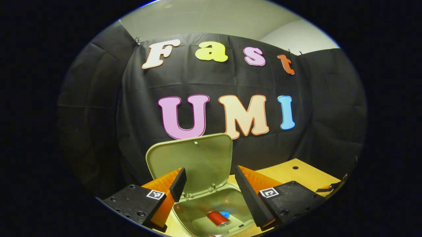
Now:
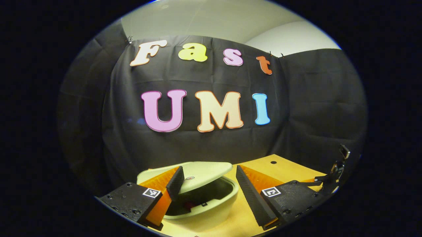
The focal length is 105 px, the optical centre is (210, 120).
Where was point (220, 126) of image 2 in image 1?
[246, 133]
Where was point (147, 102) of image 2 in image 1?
[165, 109]
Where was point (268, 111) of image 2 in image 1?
[293, 115]
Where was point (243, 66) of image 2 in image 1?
[266, 66]
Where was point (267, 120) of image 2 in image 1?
[292, 124]
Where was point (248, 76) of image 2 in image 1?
[272, 77]
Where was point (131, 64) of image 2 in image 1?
[143, 66]
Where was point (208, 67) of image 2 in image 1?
[229, 68]
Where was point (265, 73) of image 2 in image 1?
[288, 73]
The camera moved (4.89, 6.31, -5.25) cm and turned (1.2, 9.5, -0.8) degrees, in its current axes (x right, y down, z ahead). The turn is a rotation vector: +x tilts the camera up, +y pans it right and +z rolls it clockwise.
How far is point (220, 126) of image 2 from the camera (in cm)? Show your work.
Same point in image 1: (246, 133)
Lens distortion: small
With the camera's turn undone = (246, 133) rotated by (-1.2, -9.5, 0.8) degrees = (227, 135)
Parallax in y = 135 - 126 = 9 px, too small to triangulate
Depth ~ 71.3 cm
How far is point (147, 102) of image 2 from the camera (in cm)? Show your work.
Same point in image 1: (165, 109)
Lens distortion: too large to triangulate
Depth ~ 58.6 cm
